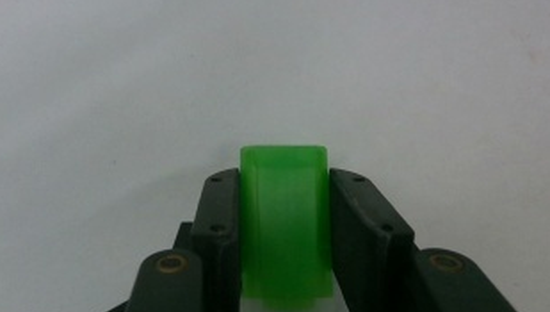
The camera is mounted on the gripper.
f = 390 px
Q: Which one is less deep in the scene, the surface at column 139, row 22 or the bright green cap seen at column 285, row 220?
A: bright green cap seen at column 285, row 220
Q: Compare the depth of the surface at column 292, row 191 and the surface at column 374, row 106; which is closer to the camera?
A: surface at column 292, row 191
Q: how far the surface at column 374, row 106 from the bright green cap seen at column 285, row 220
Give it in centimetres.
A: 6.1
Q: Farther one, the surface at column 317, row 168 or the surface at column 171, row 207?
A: surface at column 171, row 207
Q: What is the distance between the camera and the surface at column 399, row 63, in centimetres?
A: 13.6
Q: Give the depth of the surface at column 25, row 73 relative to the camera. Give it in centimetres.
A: 12.6
